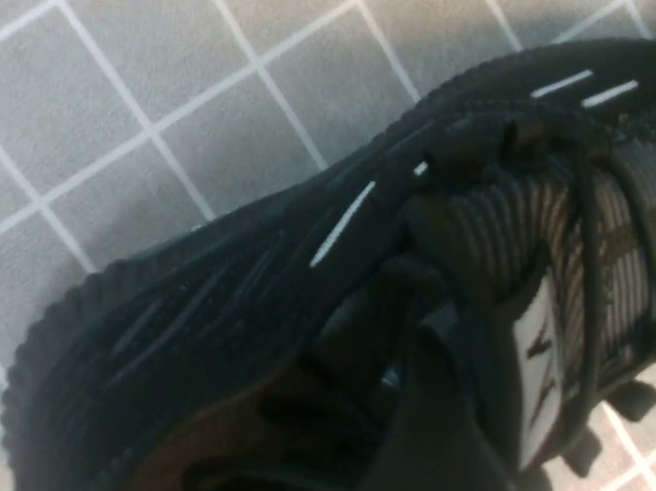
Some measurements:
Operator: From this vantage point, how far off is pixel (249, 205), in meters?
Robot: 0.179 m
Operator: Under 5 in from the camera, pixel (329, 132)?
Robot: no
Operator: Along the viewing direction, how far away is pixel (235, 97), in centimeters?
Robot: 20.1 cm
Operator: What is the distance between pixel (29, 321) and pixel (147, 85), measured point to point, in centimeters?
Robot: 8.0 cm
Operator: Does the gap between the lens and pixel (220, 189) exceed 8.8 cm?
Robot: yes
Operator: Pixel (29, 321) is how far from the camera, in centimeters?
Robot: 19.1 cm
